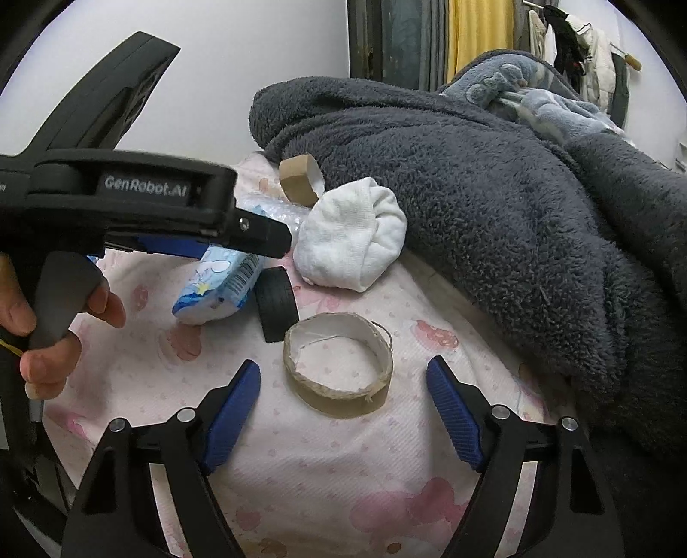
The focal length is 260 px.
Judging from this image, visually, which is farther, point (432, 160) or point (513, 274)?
point (432, 160)

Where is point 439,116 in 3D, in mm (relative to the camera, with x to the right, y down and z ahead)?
(92, -167, 202)

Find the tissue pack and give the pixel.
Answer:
(219, 283)

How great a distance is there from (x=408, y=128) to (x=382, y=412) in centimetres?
20.7

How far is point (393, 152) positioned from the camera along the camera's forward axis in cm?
17.0

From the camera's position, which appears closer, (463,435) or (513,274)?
(463,435)

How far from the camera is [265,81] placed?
1142 millimetres

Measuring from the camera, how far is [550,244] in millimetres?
97

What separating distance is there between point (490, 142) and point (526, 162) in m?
0.036

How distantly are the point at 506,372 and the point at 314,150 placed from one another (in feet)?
0.799

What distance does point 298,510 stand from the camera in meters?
0.076

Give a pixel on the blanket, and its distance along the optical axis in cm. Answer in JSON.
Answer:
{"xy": [515, 193], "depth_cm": 12.2}

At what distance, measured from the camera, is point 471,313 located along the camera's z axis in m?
0.149

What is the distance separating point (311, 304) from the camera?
0.498ft

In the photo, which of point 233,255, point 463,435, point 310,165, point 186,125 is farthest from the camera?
point 186,125

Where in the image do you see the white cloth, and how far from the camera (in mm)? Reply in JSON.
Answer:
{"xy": [352, 241], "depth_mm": 147}

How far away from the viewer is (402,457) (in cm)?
9.1

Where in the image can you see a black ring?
[275,305]

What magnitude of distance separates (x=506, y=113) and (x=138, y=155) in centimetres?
53.7

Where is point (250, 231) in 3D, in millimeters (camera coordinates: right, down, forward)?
(-38, -24, 101)

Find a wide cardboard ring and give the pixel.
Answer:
(339, 365)

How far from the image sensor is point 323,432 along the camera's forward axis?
0.325 ft
